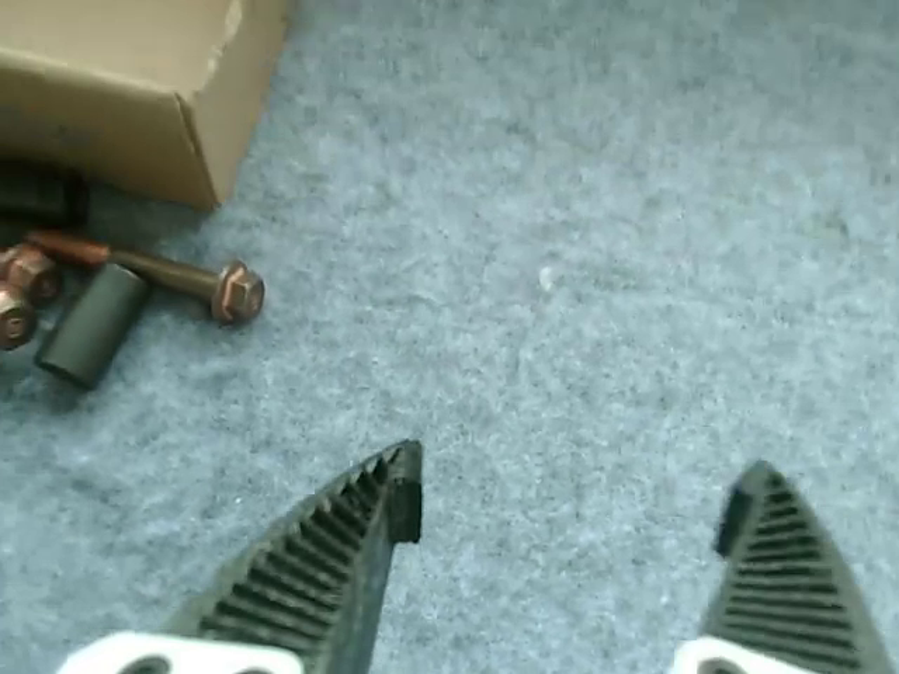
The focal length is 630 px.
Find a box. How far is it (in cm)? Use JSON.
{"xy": [138, 94], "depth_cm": 17.1}
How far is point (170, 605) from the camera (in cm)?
17.3
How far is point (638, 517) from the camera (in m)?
0.201
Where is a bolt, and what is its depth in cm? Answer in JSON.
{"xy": [17, 315], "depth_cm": 17.7}
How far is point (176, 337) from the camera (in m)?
0.199
